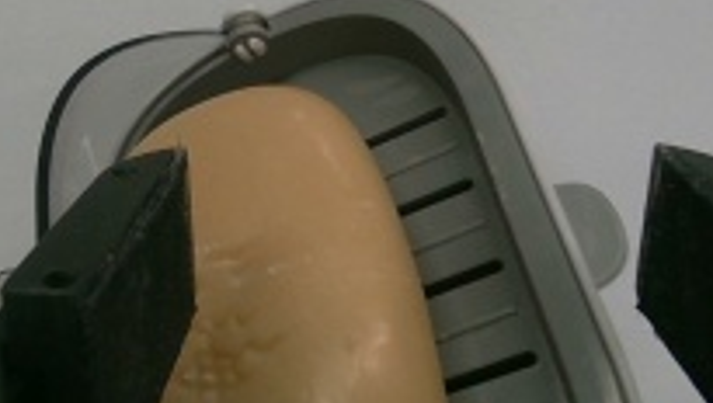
Can you tell if the grey dish at (540, 314) is closer to the camera than the point at (22, 217)? (yes/no)
Yes.
what's the real distance the point at (558, 227) to the grey dish at (540, 314)
[cm]
1.5 cm.
What's the z-distance of the point at (488, 85) from the camera in cm?
14.3 cm.
Depth estimate for the point at (544, 359), please. [cm]
12.4 cm.
Give the depth of the point at (513, 227) relative to the camera. [cm]
13.1 cm.
Who's closer to the camera, the point at (88, 310) or the point at (8, 116)?
The point at (88, 310).
Tell me how far into the scene the point at (558, 227) sits, measured from the camera. [cm]
12.9 cm.
how far away is the point at (544, 359) from the point at (22, 217)
[cm]
12.8 cm.
